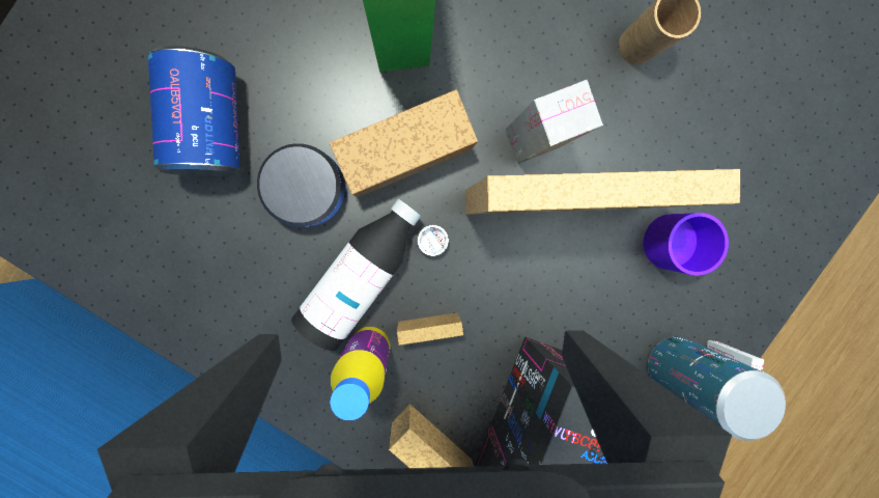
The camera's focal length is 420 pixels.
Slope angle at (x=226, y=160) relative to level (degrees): 67
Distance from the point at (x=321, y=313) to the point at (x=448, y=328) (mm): 128
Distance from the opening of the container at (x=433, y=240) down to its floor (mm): 15
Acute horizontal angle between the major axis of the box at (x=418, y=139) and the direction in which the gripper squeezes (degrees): 23
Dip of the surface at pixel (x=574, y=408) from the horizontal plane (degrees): 0
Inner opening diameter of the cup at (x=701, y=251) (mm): 59
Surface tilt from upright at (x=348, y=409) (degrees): 90
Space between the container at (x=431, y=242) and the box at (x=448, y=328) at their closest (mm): 70
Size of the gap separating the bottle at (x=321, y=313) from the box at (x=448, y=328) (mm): 38
